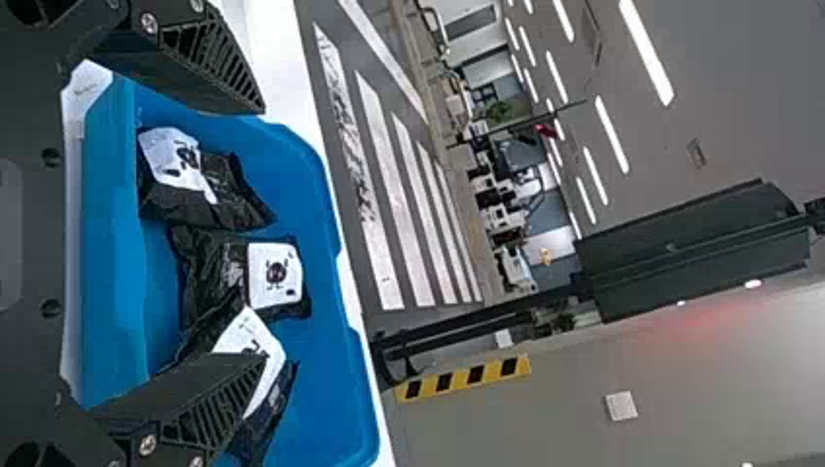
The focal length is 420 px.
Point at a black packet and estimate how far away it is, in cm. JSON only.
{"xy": [242, 269], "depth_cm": 34.9}
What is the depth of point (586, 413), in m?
2.15
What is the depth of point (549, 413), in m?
2.21
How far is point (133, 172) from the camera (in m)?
0.25
